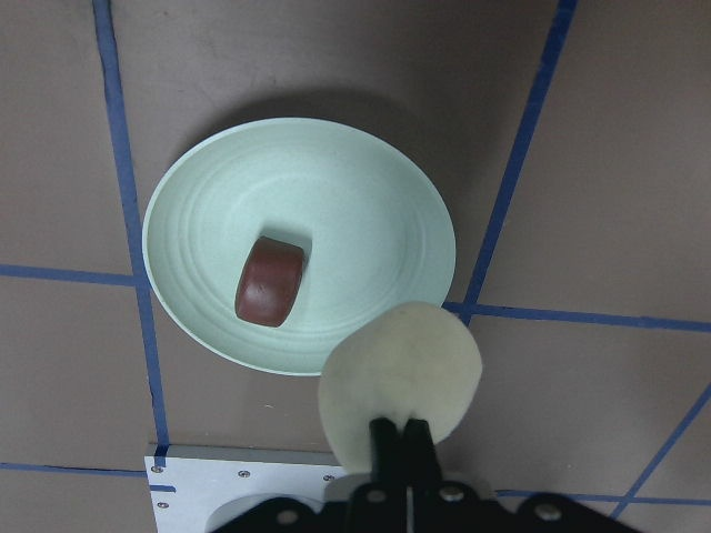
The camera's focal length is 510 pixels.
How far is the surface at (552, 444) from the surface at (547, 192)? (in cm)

roughly 27.8cm

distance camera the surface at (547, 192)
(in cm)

roughly 33.3cm

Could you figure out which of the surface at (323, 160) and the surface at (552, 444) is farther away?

the surface at (552, 444)

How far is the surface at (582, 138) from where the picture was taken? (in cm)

roughly 31.2cm

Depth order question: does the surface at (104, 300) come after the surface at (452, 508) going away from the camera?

yes

